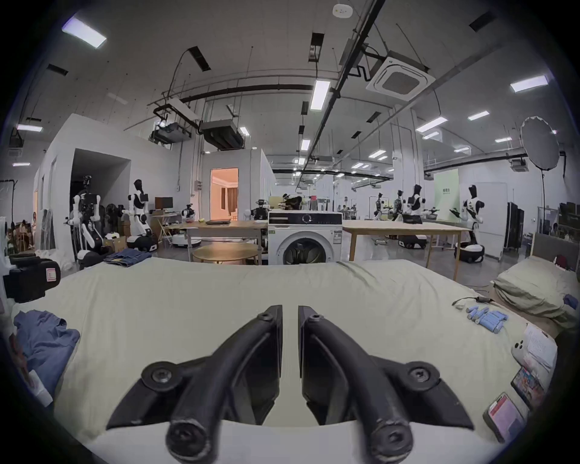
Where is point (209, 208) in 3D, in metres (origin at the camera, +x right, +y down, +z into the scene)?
(-3.033, -0.904, 6.026)

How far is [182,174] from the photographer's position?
5.107m

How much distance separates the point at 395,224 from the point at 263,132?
8.545m

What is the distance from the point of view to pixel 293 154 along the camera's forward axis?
8177mm

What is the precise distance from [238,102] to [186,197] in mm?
4185

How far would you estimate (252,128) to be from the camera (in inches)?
297.74

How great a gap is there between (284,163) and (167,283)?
28.129ft

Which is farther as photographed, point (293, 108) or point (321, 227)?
point (293, 108)

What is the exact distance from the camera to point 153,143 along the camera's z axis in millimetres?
3826

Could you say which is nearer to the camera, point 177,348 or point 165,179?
point 177,348

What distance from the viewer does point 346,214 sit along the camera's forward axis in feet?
23.794

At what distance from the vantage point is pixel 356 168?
25.118 feet

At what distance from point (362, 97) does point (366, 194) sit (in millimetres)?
4240

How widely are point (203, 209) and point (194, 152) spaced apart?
7.170 ft

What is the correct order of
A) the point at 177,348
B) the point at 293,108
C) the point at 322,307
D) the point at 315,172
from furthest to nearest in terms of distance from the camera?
the point at 315,172 → the point at 293,108 → the point at 322,307 → the point at 177,348

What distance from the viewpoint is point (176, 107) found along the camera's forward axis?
9.144 ft

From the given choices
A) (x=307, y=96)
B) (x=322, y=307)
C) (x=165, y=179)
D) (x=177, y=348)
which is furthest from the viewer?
(x=307, y=96)

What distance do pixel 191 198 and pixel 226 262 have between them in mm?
4974

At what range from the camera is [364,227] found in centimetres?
129.9

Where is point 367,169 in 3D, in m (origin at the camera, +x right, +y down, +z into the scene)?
(3.841, -3.106, 7.630)

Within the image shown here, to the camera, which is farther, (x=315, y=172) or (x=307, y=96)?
(x=315, y=172)

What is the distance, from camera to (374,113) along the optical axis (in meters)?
5.750

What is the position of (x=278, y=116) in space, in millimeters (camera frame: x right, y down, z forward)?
(-521, -5243, 6673)
